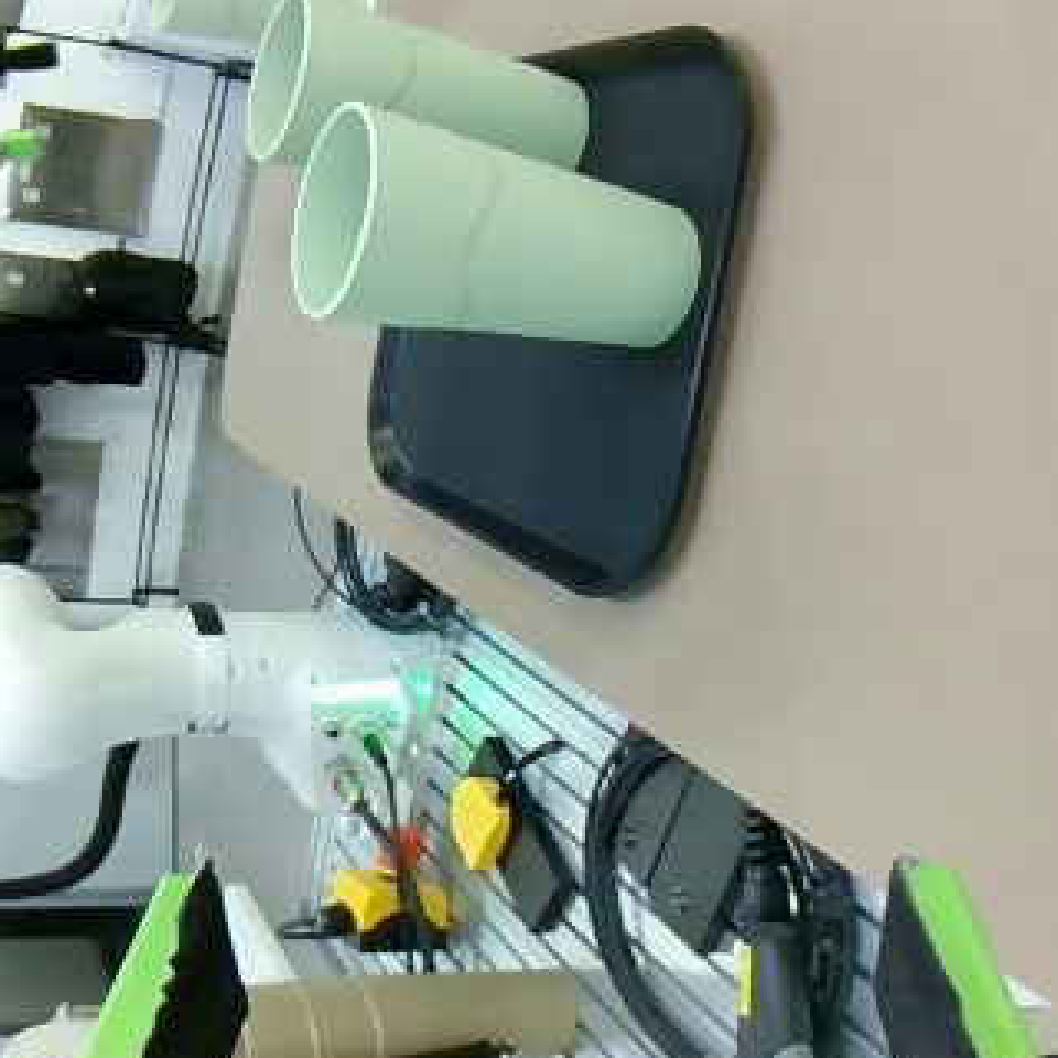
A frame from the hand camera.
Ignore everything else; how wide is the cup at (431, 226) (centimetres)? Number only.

7.3

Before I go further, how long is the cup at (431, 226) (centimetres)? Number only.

17.3

